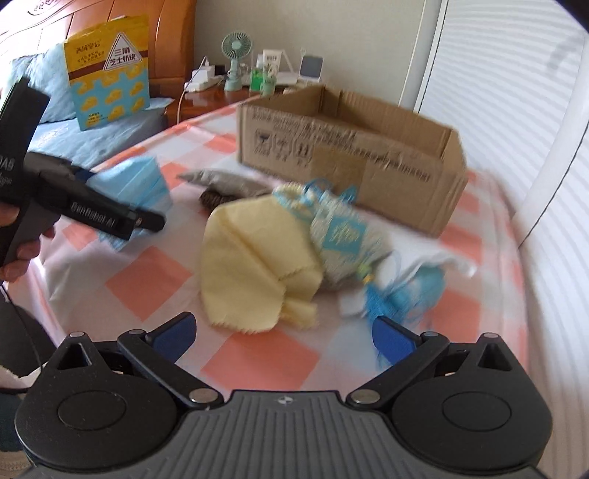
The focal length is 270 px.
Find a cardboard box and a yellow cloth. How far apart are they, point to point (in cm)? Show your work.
Cardboard box: at (404, 162), depth ~ 22.7 cm
Yellow cloth: at (260, 265), depth ~ 18.7 cm
Difference in the image plane ~ 15.6 cm
Depth difference = 22.7 - 18.7 = 4.0 cm
Total distance = sqrt(difference in the image plane**2 + depth difference**2) = sqrt(15.6**2 + 4.0**2) = 16.1 cm
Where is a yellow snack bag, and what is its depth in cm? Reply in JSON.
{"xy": [107, 55], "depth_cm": 48.2}
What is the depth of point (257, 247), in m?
0.193
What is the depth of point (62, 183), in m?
0.134
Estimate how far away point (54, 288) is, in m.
0.174
